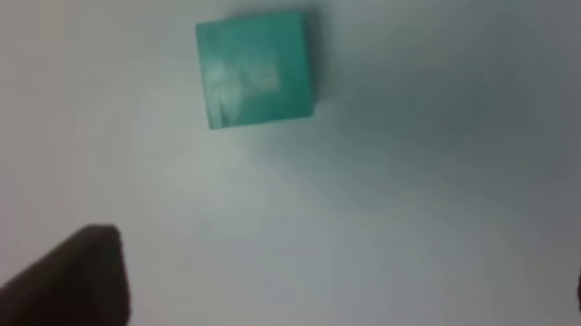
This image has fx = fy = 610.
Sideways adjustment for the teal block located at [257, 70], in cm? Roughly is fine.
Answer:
left 3 centimeters
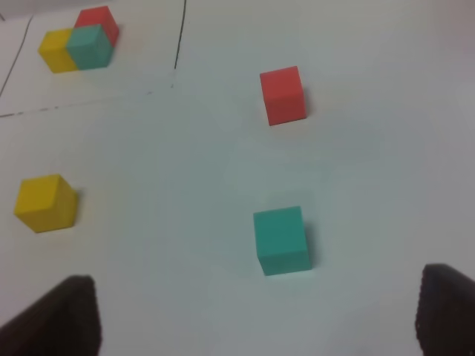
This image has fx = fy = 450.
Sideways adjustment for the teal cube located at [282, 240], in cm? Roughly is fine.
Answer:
right 3 centimeters
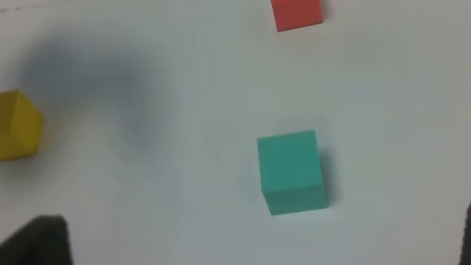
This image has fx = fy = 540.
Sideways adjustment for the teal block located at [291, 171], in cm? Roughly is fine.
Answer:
right 3 centimeters
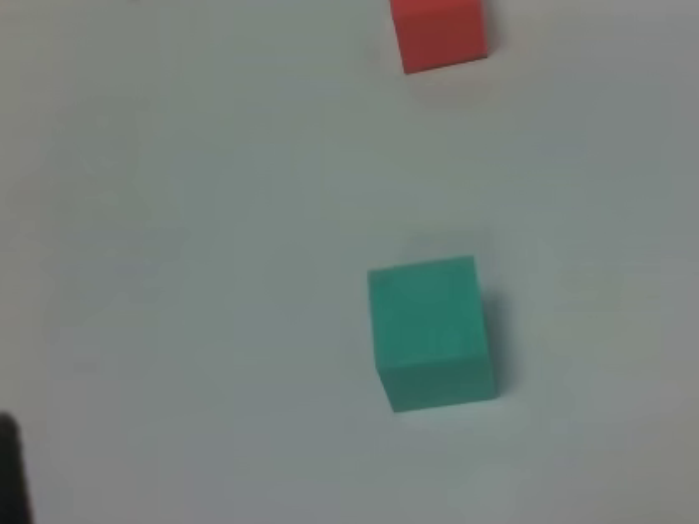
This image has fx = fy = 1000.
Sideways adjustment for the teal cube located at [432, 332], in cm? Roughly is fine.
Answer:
right 3 centimeters
